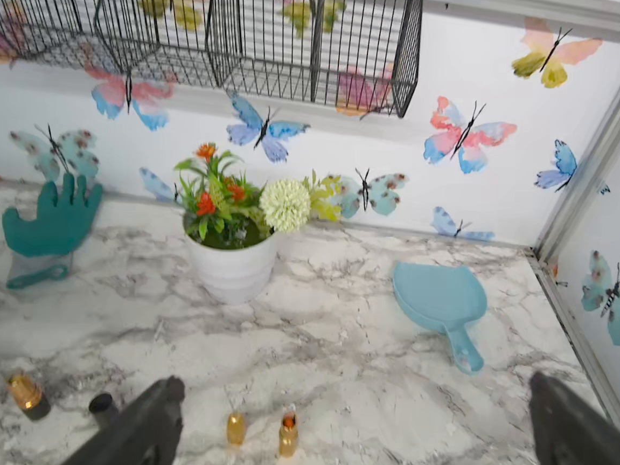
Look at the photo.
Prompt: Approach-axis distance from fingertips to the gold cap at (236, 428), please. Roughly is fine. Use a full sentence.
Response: The axial distance from the jaws to the gold cap at (236, 428) is 0.17 m.

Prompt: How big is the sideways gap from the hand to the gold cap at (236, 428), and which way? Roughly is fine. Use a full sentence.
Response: In the left-right direction, the gold cap at (236, 428) is displaced from the claw by 0.11 m to the left.

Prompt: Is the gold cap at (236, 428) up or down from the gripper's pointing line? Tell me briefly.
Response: The gripper should go down.

